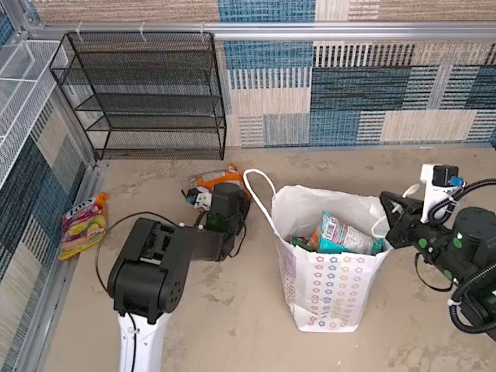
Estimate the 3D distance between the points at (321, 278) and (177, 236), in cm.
27.3
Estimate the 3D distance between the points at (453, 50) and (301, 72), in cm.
37.9
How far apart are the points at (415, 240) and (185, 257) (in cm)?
35.8
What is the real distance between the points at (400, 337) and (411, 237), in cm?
31.3
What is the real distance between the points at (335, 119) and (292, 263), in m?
0.588
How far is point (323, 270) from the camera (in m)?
0.743
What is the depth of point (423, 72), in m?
1.110
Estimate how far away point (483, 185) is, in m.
0.632
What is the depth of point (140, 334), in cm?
60.5
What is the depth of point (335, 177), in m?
1.182
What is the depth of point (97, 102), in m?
1.102
